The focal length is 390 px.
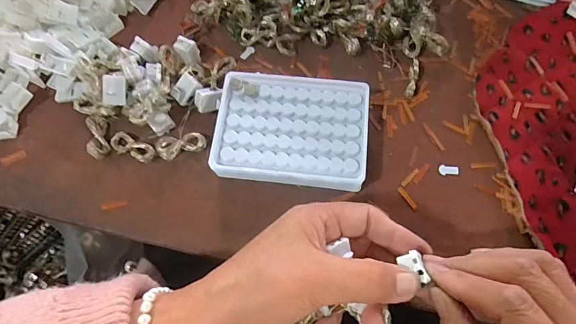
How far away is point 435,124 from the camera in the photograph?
37.4cm

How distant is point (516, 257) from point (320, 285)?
106mm

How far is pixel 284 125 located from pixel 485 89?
0.201 m

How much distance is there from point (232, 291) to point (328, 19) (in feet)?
0.979

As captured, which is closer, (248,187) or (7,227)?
(248,187)

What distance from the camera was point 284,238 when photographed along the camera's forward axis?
23.3 cm

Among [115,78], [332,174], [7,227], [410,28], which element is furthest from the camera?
[7,227]

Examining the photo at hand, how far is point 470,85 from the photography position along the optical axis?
1.265 feet

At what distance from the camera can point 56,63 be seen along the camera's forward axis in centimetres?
39.4

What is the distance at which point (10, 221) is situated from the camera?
0.639 metres

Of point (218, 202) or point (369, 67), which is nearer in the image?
point (218, 202)

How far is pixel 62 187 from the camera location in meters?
0.358

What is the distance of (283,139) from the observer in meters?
0.338

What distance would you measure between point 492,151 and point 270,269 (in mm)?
253

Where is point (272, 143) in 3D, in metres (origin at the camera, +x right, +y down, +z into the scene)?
(-0.014, -0.016, 0.337)

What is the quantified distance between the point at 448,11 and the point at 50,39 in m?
0.419

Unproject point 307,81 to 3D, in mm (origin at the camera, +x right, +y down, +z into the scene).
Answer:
(18, -74, 358)

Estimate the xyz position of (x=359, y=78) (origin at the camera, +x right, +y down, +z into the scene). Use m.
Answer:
(0.073, -0.085, 0.397)

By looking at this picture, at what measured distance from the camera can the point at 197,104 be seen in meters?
0.368

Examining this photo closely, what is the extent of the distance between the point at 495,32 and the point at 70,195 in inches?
17.79

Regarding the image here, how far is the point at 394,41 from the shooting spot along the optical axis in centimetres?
40.0

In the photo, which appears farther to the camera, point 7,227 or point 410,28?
point 7,227

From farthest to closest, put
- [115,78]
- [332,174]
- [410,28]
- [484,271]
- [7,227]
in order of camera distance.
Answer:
[7,227], [410,28], [115,78], [332,174], [484,271]
